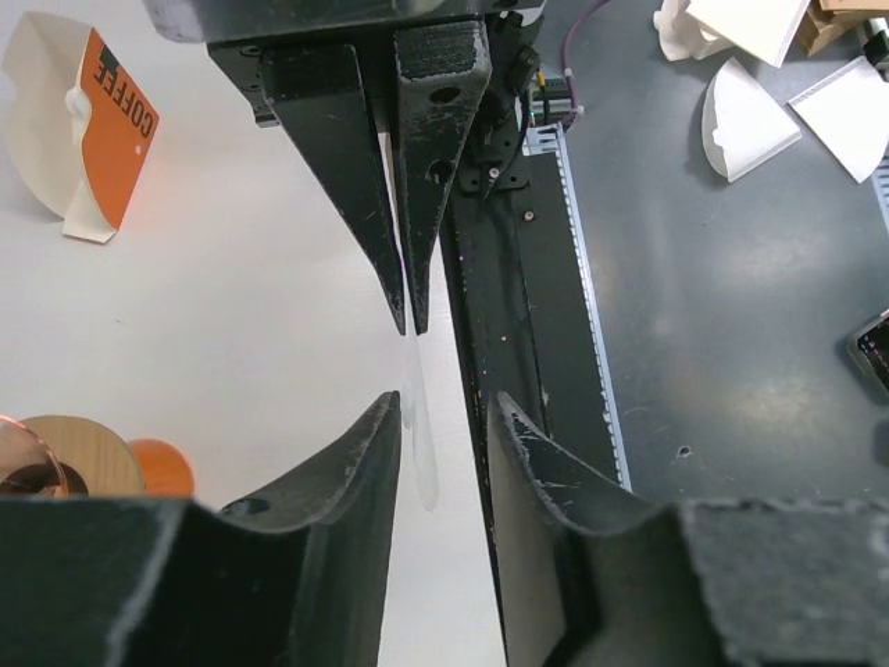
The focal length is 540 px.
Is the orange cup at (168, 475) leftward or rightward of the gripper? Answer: Measured against the claw, the orange cup at (168, 475) lies left.
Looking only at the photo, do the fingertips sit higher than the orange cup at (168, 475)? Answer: Yes.
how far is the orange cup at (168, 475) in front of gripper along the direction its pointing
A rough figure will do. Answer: The gripper's remaining advance to be level with the orange cup at (168, 475) is 5 inches.
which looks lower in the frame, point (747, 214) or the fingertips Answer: In the frame, the fingertips appear lower than point (747, 214).
